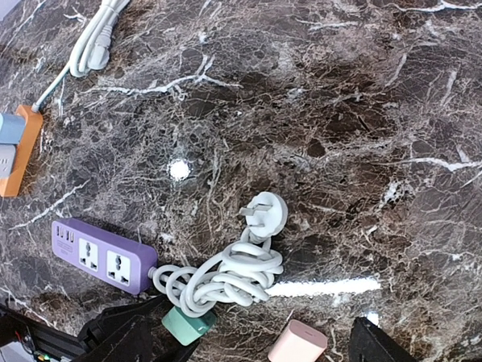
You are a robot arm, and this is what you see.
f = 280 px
> Does pointing the jaws straight at the pink adapter require an upward or a downward shift in the gripper camera image?
down
> What's the lateral misalignment of the purple power strip relative to the jaws in millimetres? Just the number. Positive means left.
147
> How far apart are the jaw tips and the green plug in millimetres? Just the number.
194
> Teleop check — nudging the hand 30 millimetres forward, would it still be short of the pink adapter?
yes
> L/R offset to the pink adapter from the tips in millimetres? Just the number. Positive means left.
-45
